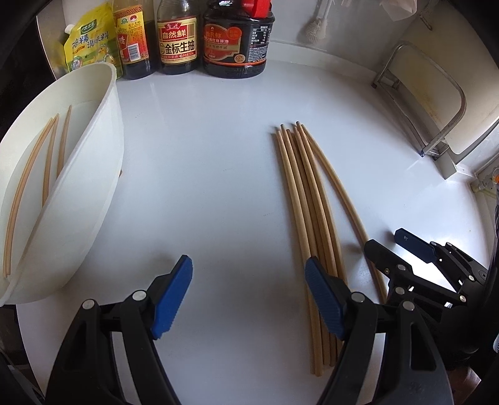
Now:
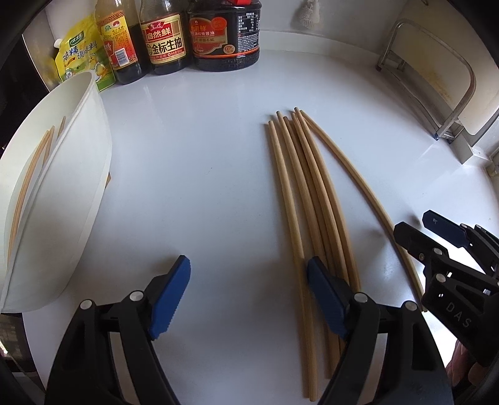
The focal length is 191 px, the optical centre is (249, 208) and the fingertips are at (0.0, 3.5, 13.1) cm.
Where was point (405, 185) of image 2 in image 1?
[384, 202]
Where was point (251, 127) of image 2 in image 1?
[258, 135]
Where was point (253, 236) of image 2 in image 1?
[255, 237]
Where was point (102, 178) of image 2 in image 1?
[116, 171]
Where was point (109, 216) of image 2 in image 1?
[120, 209]
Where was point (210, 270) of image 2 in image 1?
[211, 267]
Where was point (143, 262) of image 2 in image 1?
[150, 256]
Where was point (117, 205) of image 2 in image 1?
[127, 199]
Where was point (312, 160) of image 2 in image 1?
[310, 172]
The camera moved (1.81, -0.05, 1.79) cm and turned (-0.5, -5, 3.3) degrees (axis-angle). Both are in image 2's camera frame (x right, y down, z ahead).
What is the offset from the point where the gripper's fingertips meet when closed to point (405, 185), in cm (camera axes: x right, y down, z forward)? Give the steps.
In image 1: (384, 202)
Lens distortion: too large to triangulate
Estimated depth ~ 14.9 cm
Right of the camera ~ 16.3 cm
Down from the camera ~ -2.5 cm
Offset = (right, down, depth) - fingertips = (16.3, -2.5, 14.9) - (0.0, 3.5, 13.1) = (16.3, -6.0, 1.8) cm
Would the fingertips close on that exact spot? no
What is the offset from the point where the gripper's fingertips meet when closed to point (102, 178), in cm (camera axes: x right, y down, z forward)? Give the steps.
In image 1: (116, 171)
Lens distortion: too large to triangulate
Estimated depth ~ 12.3 cm
Right of the camera ~ -12.2 cm
Down from the camera ~ -2.6 cm
Offset = (right, down, depth) - fingertips = (-12.2, -2.6, 12.3) - (0.0, 3.5, 13.1) = (-12.2, -6.1, -0.8) cm
Would the fingertips close on that exact spot? no
